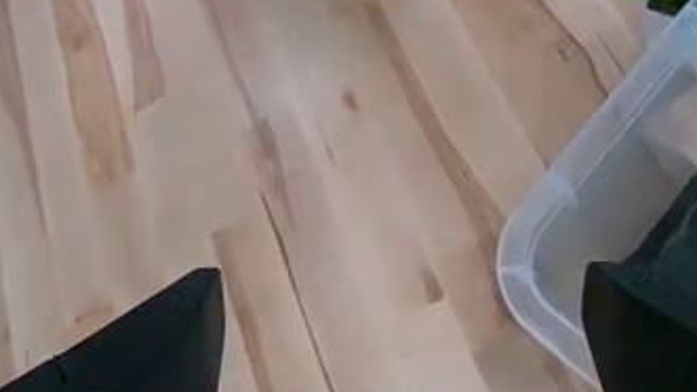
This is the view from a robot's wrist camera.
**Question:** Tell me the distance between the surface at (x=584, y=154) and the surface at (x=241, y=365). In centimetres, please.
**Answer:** 27.3 cm

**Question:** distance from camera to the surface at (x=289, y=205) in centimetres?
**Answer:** 47.4 cm

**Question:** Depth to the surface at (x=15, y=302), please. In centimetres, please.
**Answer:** 52.2 cm

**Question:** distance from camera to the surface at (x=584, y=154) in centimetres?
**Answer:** 26.6 cm

